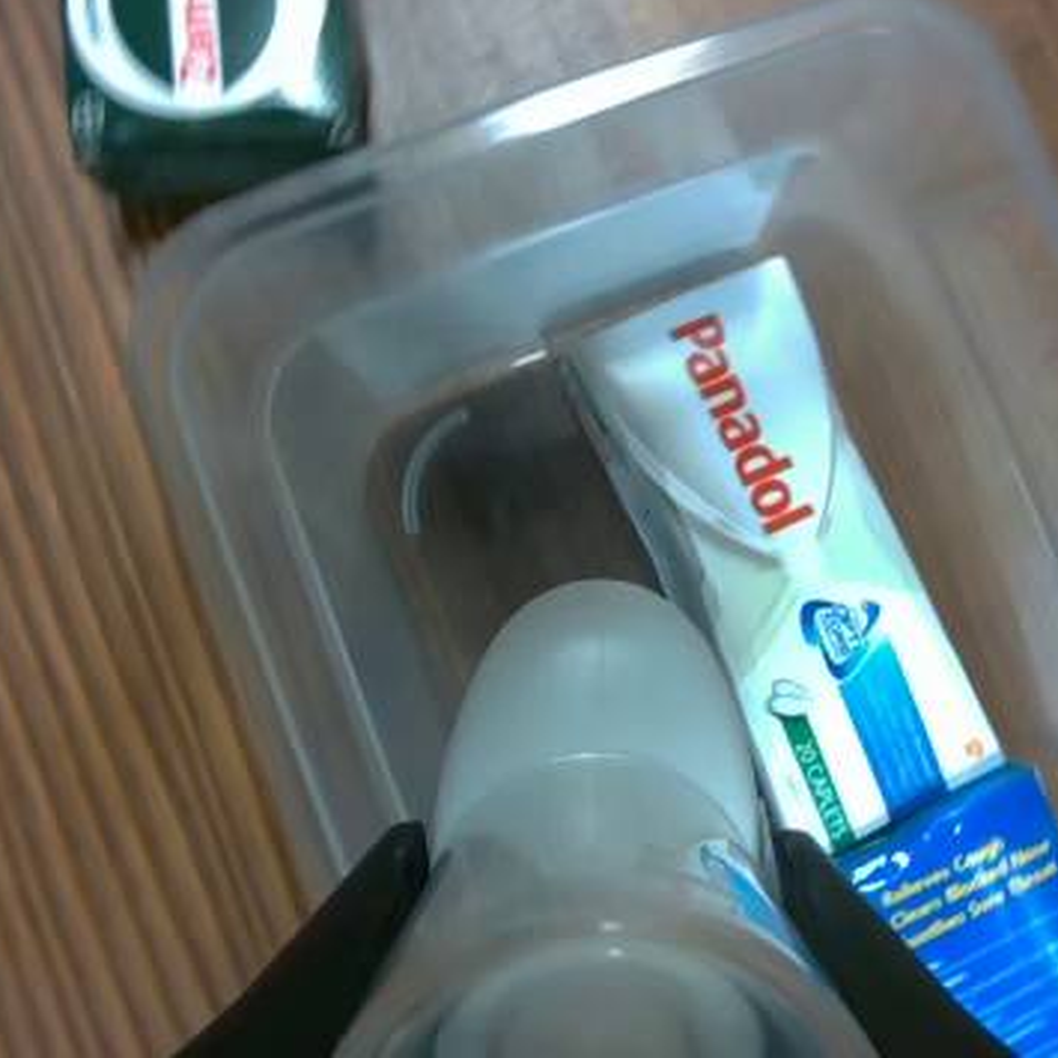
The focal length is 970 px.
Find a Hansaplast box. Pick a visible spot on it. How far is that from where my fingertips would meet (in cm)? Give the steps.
Where the fingertips would meet: pixel (618, 874), depth ≈ 9.5 cm
Hansaplast box: pixel (216, 75), depth ≈ 20.7 cm
Forward = object depth − fingertip depth = 20.7 − 9.5 = 11.2 cm
Right of the fingertips ≈ -8.7 cm
Down from the fingertips ≈ -13.0 cm
Straight-line distance = √(forward² + right² + down²) = √(11.2² + (-8.7)² + (-13.0)²) = 19.2 cm
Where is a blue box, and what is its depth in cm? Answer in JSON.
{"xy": [964, 877], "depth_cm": 19.7}
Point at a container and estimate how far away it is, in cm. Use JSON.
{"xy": [362, 445], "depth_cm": 23.1}
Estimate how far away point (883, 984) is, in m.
0.064
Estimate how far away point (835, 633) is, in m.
0.199
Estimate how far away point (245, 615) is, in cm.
22.7
